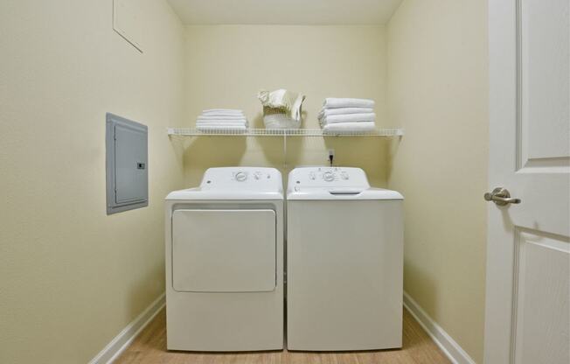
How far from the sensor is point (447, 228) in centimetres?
140

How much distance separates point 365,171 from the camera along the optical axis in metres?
2.25

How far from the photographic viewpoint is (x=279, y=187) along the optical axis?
1.69m

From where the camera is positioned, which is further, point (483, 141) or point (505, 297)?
point (483, 141)

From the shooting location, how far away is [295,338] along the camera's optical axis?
1400 millimetres

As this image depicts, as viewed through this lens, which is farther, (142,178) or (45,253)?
(142,178)

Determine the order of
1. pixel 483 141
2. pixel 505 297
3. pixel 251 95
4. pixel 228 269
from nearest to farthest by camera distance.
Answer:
pixel 505 297 → pixel 483 141 → pixel 228 269 → pixel 251 95

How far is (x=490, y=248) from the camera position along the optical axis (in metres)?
0.94

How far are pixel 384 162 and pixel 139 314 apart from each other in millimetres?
2138

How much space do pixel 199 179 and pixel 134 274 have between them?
3.06 feet

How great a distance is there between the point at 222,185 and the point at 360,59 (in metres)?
1.61

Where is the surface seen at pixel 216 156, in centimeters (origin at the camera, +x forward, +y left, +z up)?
(222, 60, 22)

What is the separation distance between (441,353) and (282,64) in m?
2.28

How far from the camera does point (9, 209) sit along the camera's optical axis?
84 cm

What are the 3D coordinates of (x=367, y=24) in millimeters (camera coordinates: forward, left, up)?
(2195, -710, 1355)

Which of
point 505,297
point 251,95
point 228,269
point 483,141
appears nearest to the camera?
point 505,297

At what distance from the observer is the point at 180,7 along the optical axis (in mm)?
1982

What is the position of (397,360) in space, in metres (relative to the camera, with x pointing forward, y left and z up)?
(1.35, -0.59, -0.94)

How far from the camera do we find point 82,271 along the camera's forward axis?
1132 mm

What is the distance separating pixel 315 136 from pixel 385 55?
3.09 feet

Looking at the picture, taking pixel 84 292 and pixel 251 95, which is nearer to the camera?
pixel 84 292

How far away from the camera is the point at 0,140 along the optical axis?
31.9 inches

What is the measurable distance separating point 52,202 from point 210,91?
1.52 m
